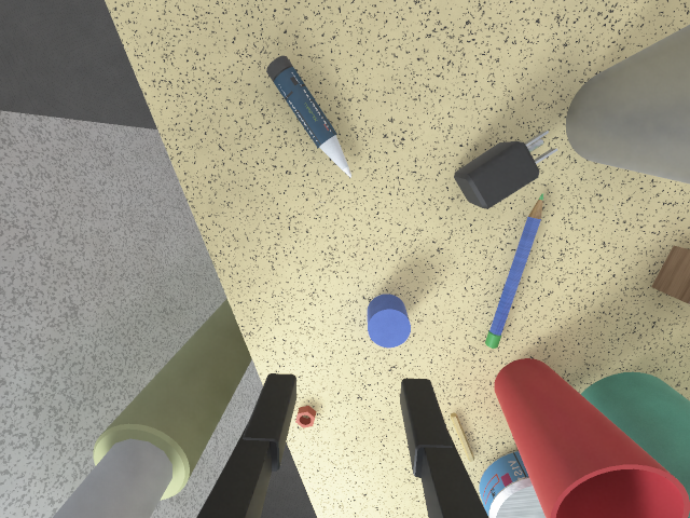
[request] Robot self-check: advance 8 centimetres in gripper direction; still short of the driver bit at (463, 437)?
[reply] yes
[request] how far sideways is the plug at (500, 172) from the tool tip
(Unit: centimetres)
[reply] right 9.1 centimetres
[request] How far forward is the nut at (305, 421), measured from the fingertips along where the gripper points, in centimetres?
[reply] 14.8 centimetres
